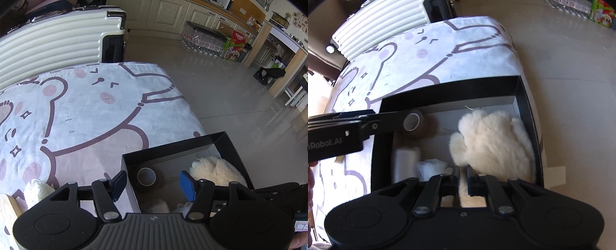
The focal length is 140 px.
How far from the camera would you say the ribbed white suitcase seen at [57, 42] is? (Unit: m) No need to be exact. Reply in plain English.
Around 0.26 m.
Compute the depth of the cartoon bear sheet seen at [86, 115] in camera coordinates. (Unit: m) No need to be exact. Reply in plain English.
I'd estimate 0.28 m.
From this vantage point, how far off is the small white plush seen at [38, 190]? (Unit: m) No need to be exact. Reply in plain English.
Estimated at 0.15 m.
